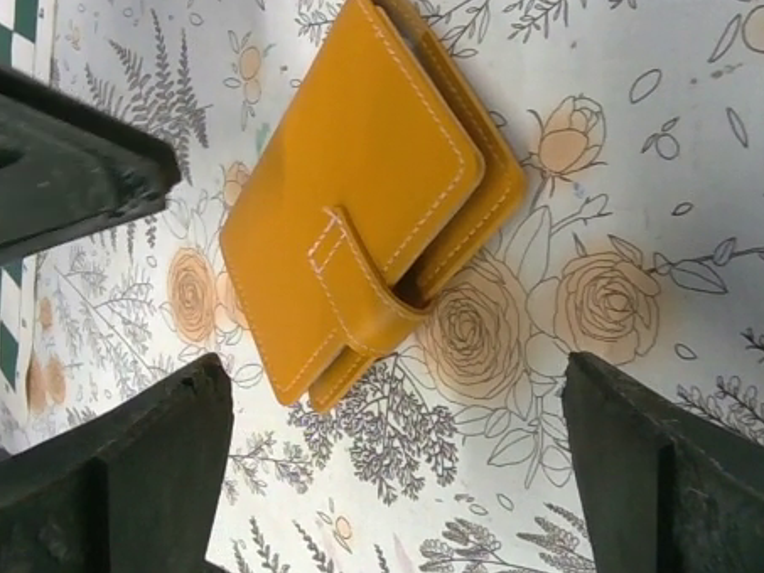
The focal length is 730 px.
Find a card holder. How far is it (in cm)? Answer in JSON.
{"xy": [382, 189], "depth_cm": 18.5}
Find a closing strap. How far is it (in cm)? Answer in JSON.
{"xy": [376, 319], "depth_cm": 18.5}
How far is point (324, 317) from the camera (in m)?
0.205
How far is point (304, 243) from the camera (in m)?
0.212
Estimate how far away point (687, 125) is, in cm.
14.8
